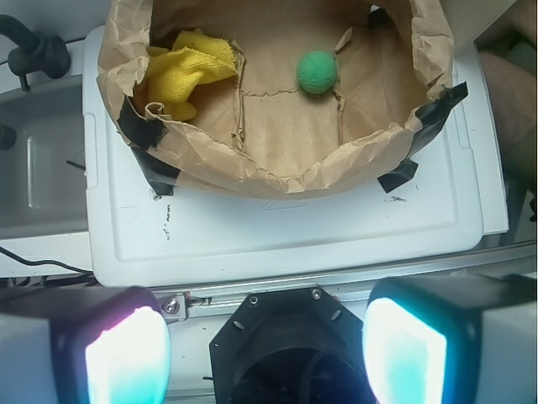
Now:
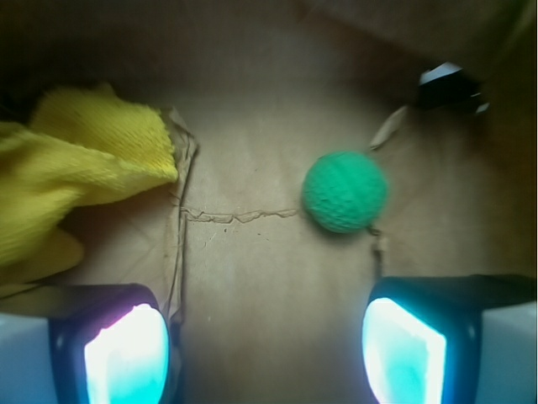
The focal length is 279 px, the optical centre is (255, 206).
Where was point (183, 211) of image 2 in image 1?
[241, 91]
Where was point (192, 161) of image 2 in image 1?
[243, 66]
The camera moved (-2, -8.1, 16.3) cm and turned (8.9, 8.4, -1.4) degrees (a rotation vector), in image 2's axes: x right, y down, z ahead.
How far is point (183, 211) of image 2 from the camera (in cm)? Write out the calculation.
Match in image 1: (241, 91)
Lens distortion: small
Corrected for the turn = (241, 91) rotated by (-8.9, -8.4, 1.4) degrees = (203, 137)
Shift in y = 137 − 211 = -74 px
Pixels from centre = 137 − 206 = -69 px
Depth = (focal length × move down − pixels from centre × move ahead) / shift = (279 × (-8.1) − (-69) × 16.3) / (-74) = (-2259.9 − (-1124.7)) / (-74) = -1135.2 / (-74) = 15.3 cm
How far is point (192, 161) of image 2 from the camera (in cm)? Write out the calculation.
Match in image 1: (243, 66)
Lens distortion: small
Corrected for the turn = (243, 66) rotated by (-8.9, -8.4, 1.4) degrees = (206, 114)
Shift in y = 114 − 161 = -47 px
Pixels from centre = 114 − 206 = -92 px
Depth = (focal length × move down − pixels from centre × move ahead) / shift = (279 × (-8.1) − (-92) × 16.3) / (-47) = (-2259.9 − (-1499.6)) / (-47) = -760.3 / (-47) = 16.2 cm
